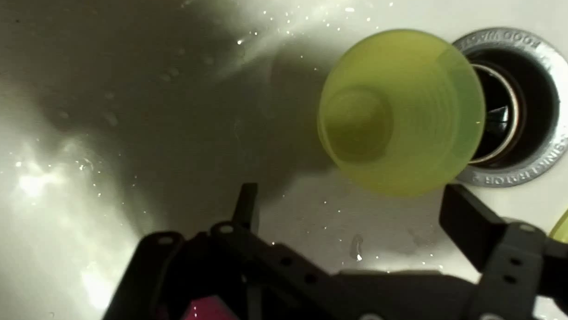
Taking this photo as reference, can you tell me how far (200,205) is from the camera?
236 millimetres

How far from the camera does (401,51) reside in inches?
6.31

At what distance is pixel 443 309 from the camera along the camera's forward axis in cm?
8.3

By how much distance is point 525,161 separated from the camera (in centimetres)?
23.9

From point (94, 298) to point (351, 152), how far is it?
20.5cm

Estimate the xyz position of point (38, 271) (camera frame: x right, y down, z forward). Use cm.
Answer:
(-16.9, 7.7, 23.4)

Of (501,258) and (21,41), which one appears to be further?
(21,41)

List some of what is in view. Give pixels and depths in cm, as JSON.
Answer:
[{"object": "yellow cup", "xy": [402, 114], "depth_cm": 21.1}]

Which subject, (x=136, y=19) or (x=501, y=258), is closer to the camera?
(x=501, y=258)

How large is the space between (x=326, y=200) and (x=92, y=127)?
0.168m

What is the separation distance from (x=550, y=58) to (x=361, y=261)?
0.629ft

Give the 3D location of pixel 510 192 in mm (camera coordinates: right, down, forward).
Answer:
(159, 23, 238)

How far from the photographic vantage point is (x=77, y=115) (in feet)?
0.756

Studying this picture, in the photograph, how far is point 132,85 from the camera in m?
0.230

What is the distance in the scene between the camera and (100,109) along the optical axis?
9.08 inches

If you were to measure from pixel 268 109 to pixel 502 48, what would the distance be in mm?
169

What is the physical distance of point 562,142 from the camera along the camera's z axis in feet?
0.777

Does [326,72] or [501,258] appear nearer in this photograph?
[501,258]
